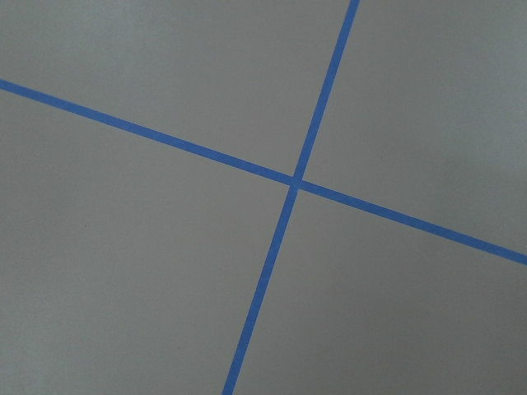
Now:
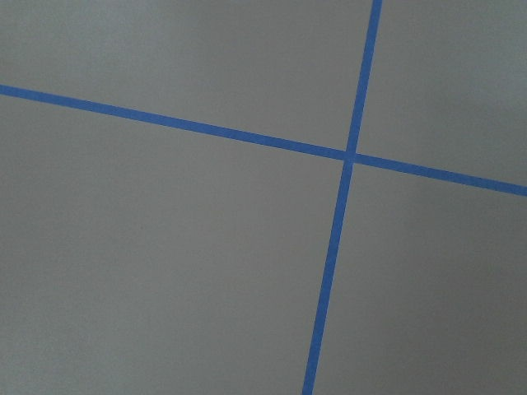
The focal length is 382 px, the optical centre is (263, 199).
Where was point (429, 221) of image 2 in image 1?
[362, 254]
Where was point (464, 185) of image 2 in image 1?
[399, 224]
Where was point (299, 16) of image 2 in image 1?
[265, 43]
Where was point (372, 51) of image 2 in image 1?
[330, 86]
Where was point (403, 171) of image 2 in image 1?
[344, 203]
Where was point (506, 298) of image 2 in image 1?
[426, 336]
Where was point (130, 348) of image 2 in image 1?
[58, 340]
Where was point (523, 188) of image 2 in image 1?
[455, 234]
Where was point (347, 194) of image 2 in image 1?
[289, 218]
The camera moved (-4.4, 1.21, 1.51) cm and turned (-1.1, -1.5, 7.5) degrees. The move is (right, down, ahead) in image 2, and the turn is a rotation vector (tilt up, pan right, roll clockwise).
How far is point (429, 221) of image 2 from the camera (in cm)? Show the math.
Same point in image 1: (362, 254)
Lens distortion: small
Corrected for the turn = (362, 254) rotated by (1.1, 1.5, -7.5) degrees = (378, 233)
Parallax in x = 378 - 429 = -51 px
Pixels from centre = 378 - 263 = 115 px
Depth = (focal length * move right - pixels from centre * move ahead) / parallax = (382 * (-4.4) - 115 * 1.51) / (-51) = (-1680.8 - 173.65) / (-51) = -1854.45 / (-51) = 36.4 cm
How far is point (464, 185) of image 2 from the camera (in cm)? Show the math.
Same point in image 1: (399, 224)
Lens distortion: small
Corrected for the turn = (399, 224) rotated by (1.1, 1.5, -7.5) degrees = (412, 198)
Parallax in x = 412 - 464 = -52 px
Pixels from centre = 412 - 263 = 149 px
Depth = (focal length * move right - pixels from centre * move ahead) / parallax = (382 * (-4.4) - 149 * 1.51) / (-52) = (-1680.8 - 224.99) / (-52) = -1905.79 / (-52) = 36.6 cm
